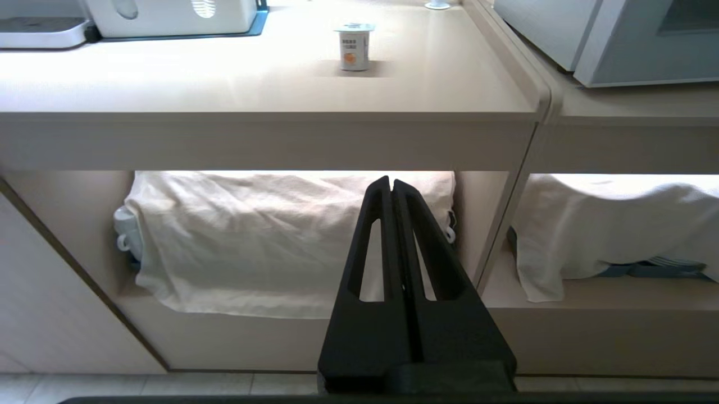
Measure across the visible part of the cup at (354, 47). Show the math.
Physical size ~ 6.7 cm
Endpoints: (354, 23), (354, 70)
Size in pixels = 70 - 23 = 47 px
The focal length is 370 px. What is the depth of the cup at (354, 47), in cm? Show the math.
Distance from the camera = focal length * physical size / size in pixels = 370 * 6.7 / 47 = 52.7 cm
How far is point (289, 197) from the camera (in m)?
0.83
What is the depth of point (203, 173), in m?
0.83
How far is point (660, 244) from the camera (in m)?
0.80
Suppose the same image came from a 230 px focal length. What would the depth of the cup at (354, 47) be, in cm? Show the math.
Distance from the camera = focal length * physical size / size in pixels = 230 * 6.7 / 47 = 32.8 cm
